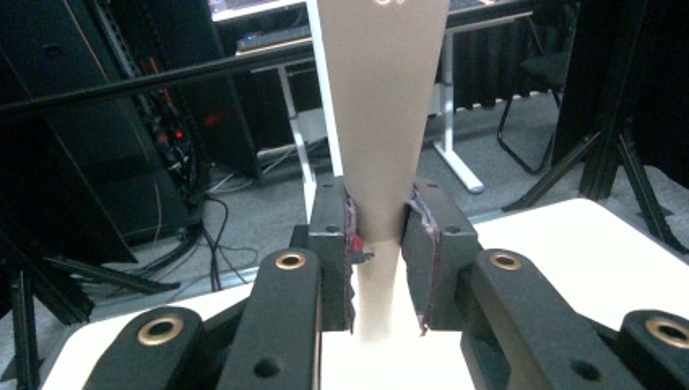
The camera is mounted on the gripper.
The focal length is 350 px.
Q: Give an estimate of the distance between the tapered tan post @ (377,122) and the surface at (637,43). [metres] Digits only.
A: 1.476
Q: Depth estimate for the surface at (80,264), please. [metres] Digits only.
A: 1.172
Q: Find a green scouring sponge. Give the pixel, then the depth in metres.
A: not in frame
